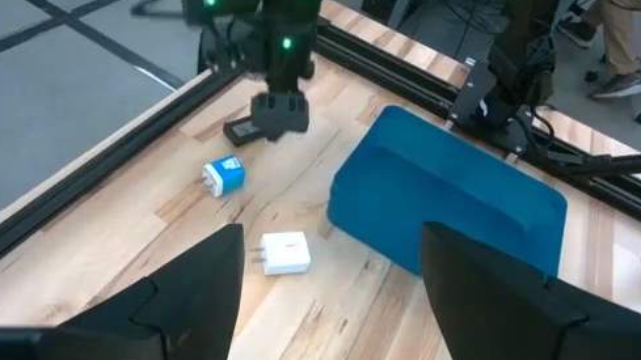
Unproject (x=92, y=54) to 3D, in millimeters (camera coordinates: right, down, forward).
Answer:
(-1077, -593, 1919)

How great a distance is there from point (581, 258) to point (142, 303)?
25.86 inches

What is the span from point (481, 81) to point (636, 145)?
227.2 centimetres

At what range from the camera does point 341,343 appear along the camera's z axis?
1.418 feet

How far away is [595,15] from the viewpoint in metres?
2.901

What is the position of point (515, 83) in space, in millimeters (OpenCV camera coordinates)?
(274, -137, 605)

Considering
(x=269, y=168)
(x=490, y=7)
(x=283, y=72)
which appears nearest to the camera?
(x=283, y=72)

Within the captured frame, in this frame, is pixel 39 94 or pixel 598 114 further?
pixel 598 114

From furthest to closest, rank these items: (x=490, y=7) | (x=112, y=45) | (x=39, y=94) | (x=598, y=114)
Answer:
1. (x=490, y=7)
2. (x=598, y=114)
3. (x=112, y=45)
4. (x=39, y=94)

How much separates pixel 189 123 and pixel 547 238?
1.574 ft

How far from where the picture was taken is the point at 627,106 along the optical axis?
2.713 meters

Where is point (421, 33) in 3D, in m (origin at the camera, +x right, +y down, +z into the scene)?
(0.599, -0.879, 2.541)

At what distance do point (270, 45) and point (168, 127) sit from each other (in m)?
0.210

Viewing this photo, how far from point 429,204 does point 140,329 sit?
21.74 inches

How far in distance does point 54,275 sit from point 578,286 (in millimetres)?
611

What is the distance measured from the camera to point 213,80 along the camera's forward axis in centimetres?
63.0

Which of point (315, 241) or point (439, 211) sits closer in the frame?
point (315, 241)

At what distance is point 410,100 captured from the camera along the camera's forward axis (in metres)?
0.731

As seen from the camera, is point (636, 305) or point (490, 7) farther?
point (490, 7)

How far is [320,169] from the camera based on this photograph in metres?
0.581

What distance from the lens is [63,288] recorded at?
0.393 m

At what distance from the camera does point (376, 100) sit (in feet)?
2.357

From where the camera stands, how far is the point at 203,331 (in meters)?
0.073
